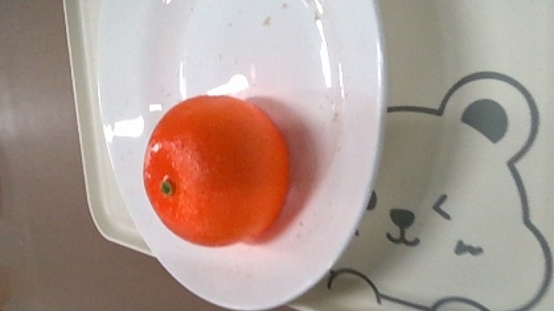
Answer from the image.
Query: Find the distance between the orange at pixel 217,156 and the tray at pixel 458,271.
[a] 4.3 inches
[b] 3.0 inches
Result: [a]
Query: What does the orange at pixel 217,156 measure across?
[a] 1.6 inches
[b] 2.8 inches
Result: [b]
Query: How far into the scene is the tray at pixel 458,271, counting from the camera?
[a] 34.5 inches
[b] 8.0 inches
[c] 71.7 inches
[d] 16.6 inches
Result: [b]
